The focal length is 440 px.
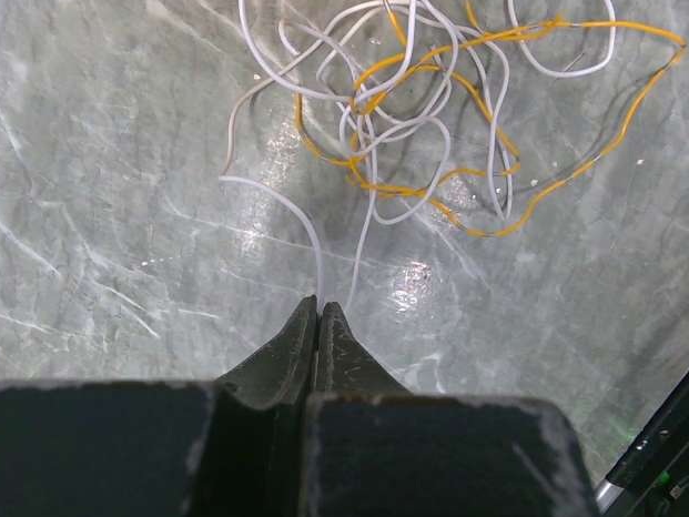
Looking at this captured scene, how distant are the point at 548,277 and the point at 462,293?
40 millimetres

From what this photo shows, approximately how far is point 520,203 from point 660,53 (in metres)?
0.076

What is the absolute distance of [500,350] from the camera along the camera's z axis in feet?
0.702

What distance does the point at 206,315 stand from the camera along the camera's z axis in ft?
0.704

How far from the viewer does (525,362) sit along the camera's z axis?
216 millimetres

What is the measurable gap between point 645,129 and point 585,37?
0.046 meters

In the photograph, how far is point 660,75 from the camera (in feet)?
0.569

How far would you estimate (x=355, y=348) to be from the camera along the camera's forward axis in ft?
0.328

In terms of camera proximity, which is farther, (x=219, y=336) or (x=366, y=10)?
(x=219, y=336)

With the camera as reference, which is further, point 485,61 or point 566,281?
point 566,281

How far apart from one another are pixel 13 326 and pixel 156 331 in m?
0.076

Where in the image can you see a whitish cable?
[287,204]

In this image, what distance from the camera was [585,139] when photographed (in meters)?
0.182

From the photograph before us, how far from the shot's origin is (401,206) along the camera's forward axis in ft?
0.636

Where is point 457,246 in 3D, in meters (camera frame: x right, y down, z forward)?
(0.052, -0.005, 0.199)

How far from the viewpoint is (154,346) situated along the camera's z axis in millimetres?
221

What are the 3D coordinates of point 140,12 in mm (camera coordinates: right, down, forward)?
(-83, -99, 174)
